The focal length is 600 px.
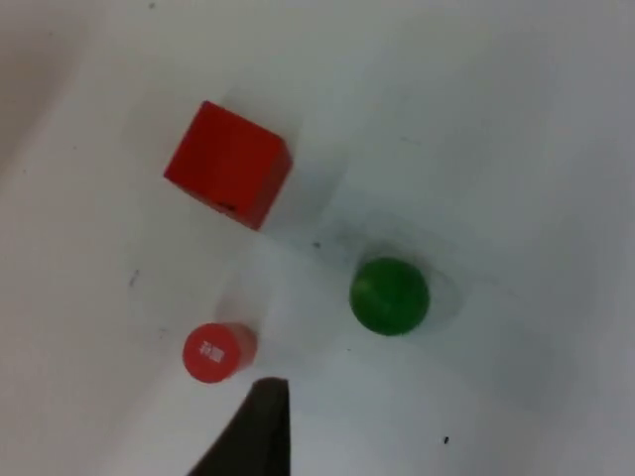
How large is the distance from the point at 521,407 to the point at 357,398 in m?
0.091

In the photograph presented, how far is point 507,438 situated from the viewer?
1.111 feet

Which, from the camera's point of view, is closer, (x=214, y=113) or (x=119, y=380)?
(x=214, y=113)

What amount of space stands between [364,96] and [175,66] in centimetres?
12.0

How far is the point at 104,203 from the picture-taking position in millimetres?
368

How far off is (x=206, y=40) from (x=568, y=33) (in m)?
0.222

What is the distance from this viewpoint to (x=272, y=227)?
0.362m

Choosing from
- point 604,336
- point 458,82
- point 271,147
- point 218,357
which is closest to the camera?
point 218,357

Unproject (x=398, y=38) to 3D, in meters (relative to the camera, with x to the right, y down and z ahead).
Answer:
(0.051, -0.134, 0.376)

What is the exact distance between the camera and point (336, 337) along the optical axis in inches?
13.81

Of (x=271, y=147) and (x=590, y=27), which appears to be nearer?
(x=271, y=147)

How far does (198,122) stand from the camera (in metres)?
0.322

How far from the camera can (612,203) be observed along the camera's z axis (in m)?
0.355

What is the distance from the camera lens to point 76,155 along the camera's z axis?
374 millimetres

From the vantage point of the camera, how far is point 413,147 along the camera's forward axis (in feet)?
1.199

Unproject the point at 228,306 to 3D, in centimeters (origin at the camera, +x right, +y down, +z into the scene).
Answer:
(-5.2, 3.1, 35.6)

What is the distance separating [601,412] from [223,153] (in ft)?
0.824

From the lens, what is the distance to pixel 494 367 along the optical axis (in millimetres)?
344

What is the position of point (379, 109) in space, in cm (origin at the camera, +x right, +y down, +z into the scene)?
(3.8, -8.9, 37.0)

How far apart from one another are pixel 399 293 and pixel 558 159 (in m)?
0.134

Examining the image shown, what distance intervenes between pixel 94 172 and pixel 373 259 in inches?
7.00

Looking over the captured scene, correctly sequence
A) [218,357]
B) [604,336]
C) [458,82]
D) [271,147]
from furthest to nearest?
[458,82]
[604,336]
[271,147]
[218,357]
